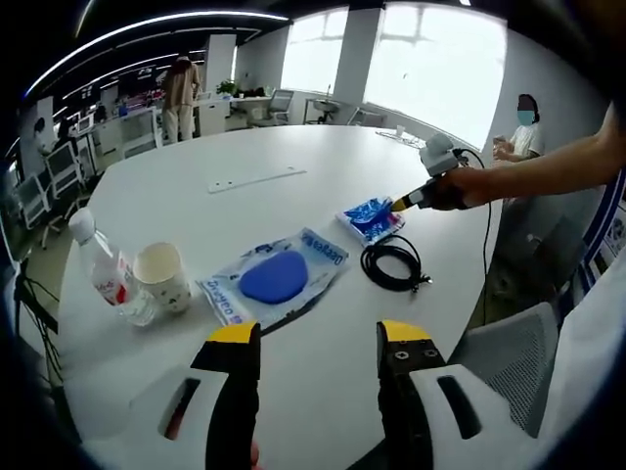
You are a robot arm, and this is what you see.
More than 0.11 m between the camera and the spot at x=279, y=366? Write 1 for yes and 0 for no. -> 1
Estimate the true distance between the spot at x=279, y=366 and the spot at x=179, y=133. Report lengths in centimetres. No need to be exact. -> Looks like 288 cm.
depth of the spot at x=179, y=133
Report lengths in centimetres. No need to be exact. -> It's roughly 198 cm from the lens.
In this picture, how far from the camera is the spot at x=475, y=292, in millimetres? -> 325 mm, roughly.
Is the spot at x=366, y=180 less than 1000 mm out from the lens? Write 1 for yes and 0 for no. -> 1
